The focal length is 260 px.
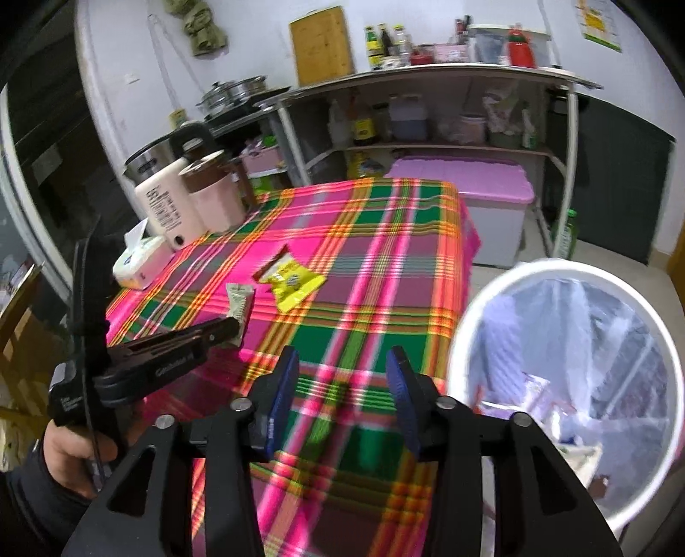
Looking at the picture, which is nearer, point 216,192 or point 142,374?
point 142,374

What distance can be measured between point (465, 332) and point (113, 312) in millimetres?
540

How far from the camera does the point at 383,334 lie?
0.200 meters

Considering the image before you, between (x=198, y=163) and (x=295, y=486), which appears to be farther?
(x=198, y=163)

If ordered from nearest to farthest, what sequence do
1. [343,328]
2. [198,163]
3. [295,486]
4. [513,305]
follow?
[295,486] < [513,305] < [343,328] < [198,163]

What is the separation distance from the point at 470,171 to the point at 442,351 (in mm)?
873

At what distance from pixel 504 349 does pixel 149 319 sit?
41.6 centimetres

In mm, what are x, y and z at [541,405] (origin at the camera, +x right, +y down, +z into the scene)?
(186, 108, 172)

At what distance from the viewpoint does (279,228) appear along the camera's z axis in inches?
14.90

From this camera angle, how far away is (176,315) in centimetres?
29.1

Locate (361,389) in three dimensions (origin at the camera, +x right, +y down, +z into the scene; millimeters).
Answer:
(15, 69, 172)

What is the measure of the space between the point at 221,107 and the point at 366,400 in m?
1.440

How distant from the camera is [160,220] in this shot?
40.0 cm

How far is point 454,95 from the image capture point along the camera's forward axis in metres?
0.839

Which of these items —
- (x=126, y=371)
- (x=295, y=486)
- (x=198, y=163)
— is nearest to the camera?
(x=126, y=371)

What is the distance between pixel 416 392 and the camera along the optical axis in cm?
8.3

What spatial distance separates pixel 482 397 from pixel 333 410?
0.460 feet

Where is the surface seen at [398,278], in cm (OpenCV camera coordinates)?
(5.4, -0.9, 24.0)

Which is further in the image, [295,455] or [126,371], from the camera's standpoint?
[295,455]

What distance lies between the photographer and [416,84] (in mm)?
851

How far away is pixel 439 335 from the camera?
185mm

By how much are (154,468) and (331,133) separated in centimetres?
126.5

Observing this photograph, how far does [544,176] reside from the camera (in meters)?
0.834
